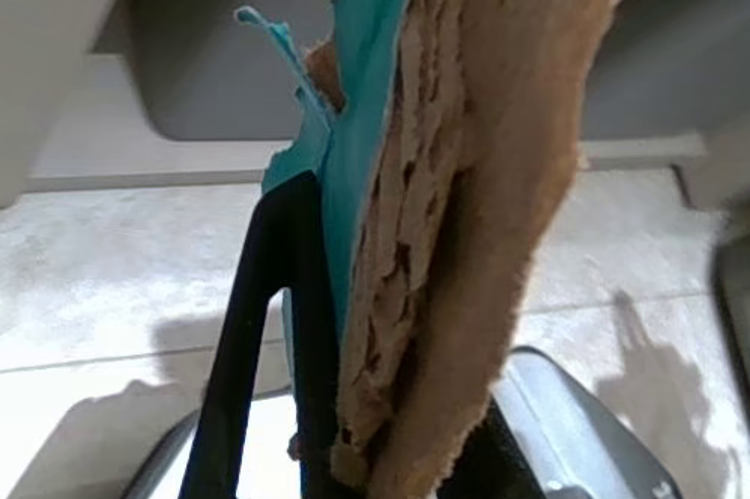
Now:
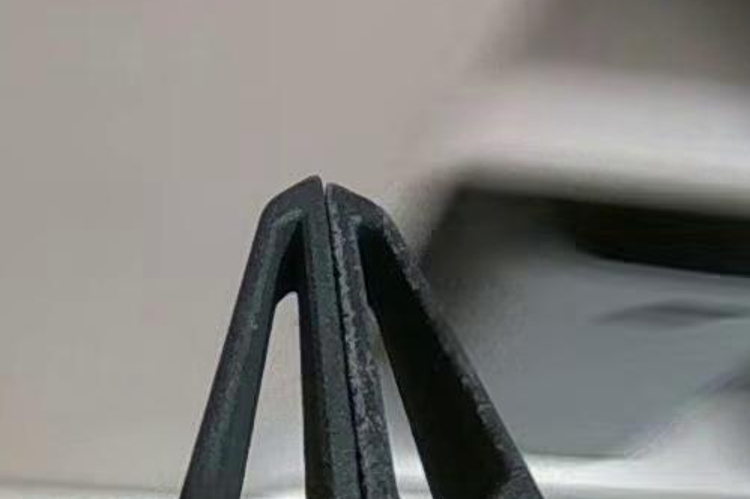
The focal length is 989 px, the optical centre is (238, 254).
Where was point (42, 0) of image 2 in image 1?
out of view
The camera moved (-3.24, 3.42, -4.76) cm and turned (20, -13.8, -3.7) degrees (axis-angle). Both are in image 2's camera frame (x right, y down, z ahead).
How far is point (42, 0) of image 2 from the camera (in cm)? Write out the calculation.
Match in image 1: out of view, so can't triangulate
Depth by eye ≈ 41.3 cm
